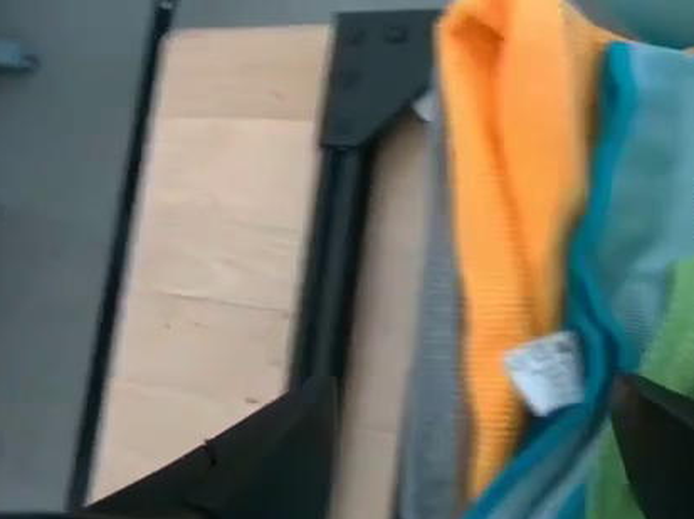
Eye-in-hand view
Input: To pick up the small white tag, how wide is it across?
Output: 2.1 cm
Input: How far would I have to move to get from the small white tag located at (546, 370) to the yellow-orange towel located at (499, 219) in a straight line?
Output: 4.3 cm
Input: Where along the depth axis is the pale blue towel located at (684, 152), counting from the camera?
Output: 16.9 cm
